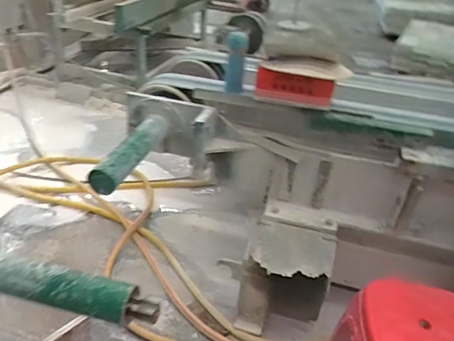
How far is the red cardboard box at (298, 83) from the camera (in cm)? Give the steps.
Endpoints: (263, 61), (350, 75)
Real size ≈ 28.1 cm
Size in the image = √((350 − 263)² + (75 − 61)²) = 88 px
Focal length ≈ 420 px
Distance from the camera = focal length × real size / size in the image = 420 × 28.1 / 88 = 134.1 cm
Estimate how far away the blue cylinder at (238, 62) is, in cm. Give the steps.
Endpoints: (238, 30), (234, 93)
Real size ≈ 21.2 cm
Size in the image = √((238 − 234)² + (93 − 30)²) = 63 px
Distance from the camera = focal length × real size / size in the image = 420 × 21.2 / 63 = 141.3 cm
